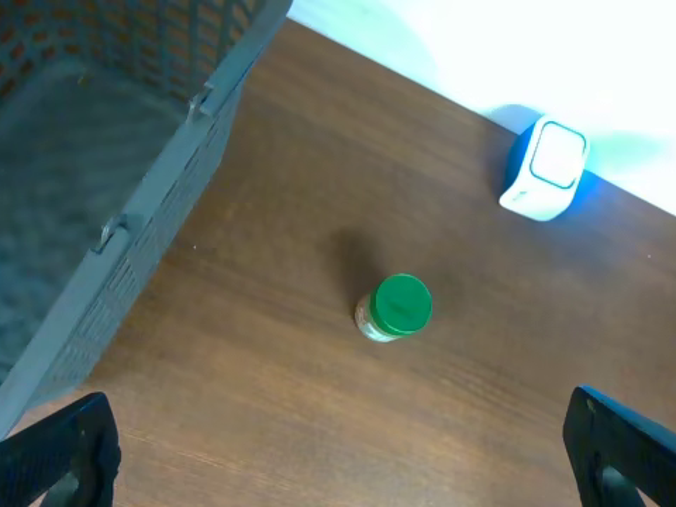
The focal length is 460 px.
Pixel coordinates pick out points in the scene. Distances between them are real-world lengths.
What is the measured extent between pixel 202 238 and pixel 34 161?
20.2 cm

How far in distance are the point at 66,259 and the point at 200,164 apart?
211mm

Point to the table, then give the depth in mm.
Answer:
[272, 211], 590 mm

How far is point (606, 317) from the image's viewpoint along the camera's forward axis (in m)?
0.673

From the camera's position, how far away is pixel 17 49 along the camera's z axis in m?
0.509

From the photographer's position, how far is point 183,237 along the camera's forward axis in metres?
0.551

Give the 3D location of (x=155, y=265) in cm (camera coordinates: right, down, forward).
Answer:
(-19.8, 1.3, 49.9)

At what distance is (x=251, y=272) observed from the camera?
1.832ft

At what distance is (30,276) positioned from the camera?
0.478 metres

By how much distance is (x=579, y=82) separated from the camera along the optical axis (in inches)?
24.81

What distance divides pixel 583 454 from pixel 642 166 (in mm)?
788

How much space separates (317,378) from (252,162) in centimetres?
28.8

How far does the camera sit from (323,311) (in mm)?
566

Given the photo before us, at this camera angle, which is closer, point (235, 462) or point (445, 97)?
point (235, 462)

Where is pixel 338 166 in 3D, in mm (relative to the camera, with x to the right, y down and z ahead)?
(1, -120, 636)

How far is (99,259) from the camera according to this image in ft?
0.827

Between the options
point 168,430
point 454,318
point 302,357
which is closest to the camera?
point 168,430

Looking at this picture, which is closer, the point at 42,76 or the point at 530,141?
the point at 42,76
